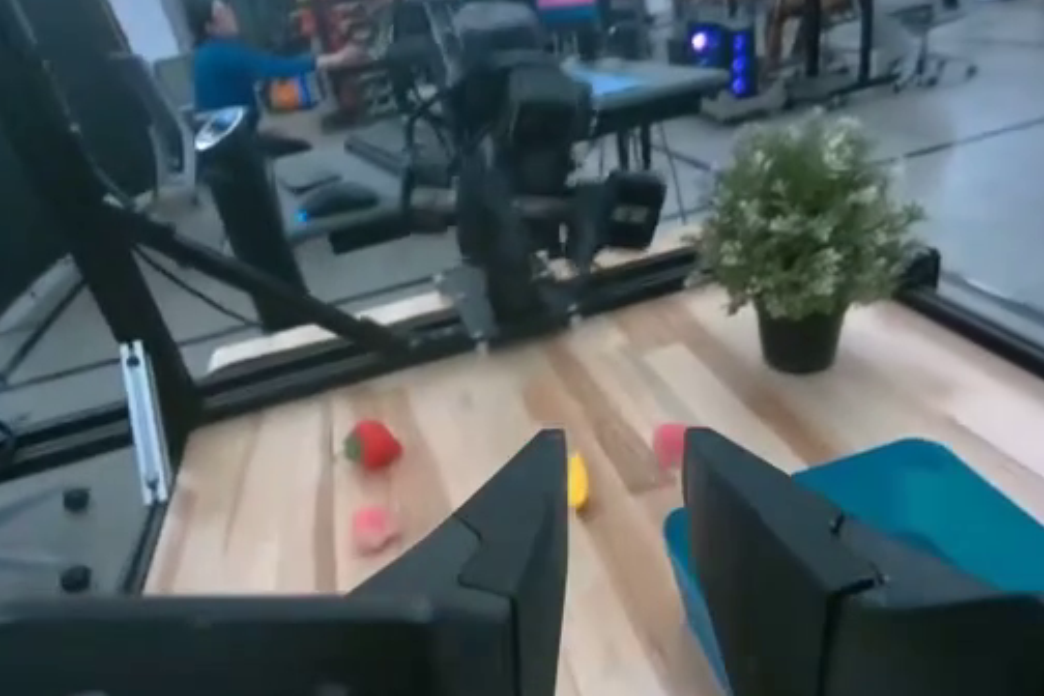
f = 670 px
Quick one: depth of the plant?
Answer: 51.1 cm.
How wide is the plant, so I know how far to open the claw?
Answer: 14.7 cm.
